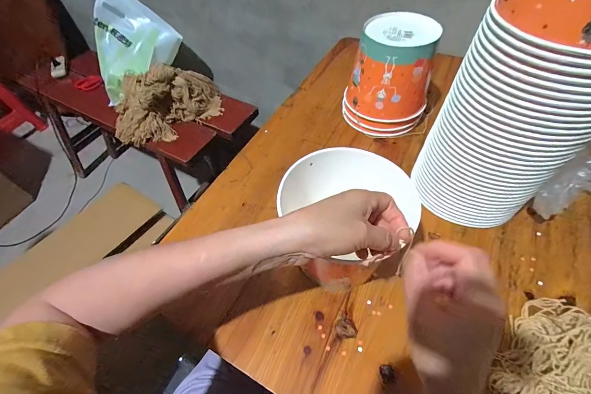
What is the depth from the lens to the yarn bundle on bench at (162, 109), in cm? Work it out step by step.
Opposite edges: (115, 108), (223, 108)
Actual span parallel to the image plane ≈ 35.3 cm
Span in pixels = 223 − 115 = 108 px
Focal length ≈ 280 px
Depth = focal length × actual span ÷ span in pixels = 280 × 35.3 ÷ 108 = 91.5 cm
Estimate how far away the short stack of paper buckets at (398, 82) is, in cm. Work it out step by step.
Opposite edges: (409, 11), (373, 137)
Actual span parallel to the image plane ≈ 25.2 cm
Span in pixels = √((409 − 373)² + (137 − 11)²) = 131 px
Depth = focal length × actual span ÷ span in pixels = 280 × 25.2 ÷ 131 = 53.9 cm
